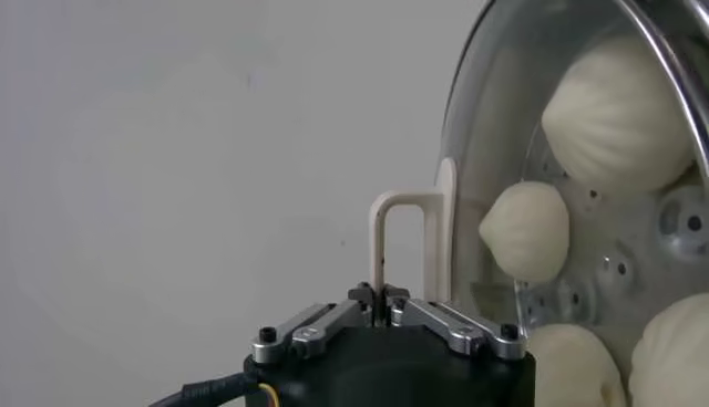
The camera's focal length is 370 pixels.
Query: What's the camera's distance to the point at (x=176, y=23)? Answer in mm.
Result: 451 mm
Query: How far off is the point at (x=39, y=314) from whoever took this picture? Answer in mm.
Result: 522 mm
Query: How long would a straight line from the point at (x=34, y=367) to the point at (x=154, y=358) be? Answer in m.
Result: 0.172 m
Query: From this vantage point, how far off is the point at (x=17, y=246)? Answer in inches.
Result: 19.8 in
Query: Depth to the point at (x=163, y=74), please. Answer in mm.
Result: 463 mm
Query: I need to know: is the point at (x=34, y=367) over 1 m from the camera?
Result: no
